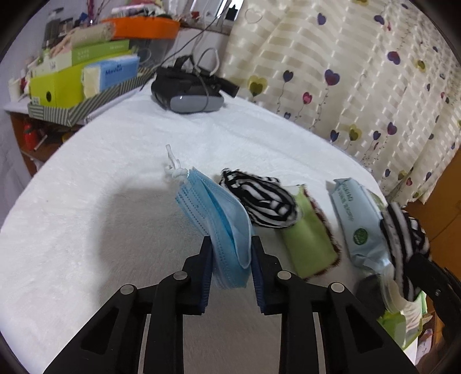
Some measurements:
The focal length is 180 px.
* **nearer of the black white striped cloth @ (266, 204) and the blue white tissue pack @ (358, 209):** black white striped cloth
